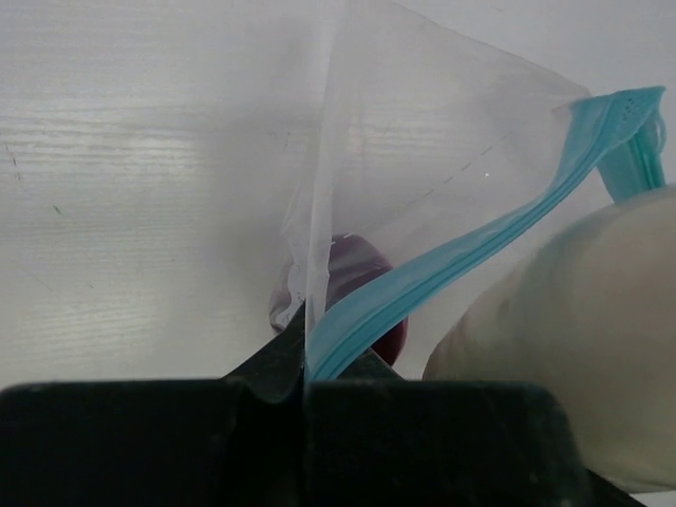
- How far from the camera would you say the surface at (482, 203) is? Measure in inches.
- 10.7 in or so.
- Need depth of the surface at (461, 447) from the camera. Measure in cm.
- About 3.1 cm.
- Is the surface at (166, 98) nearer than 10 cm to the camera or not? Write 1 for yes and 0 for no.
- 0
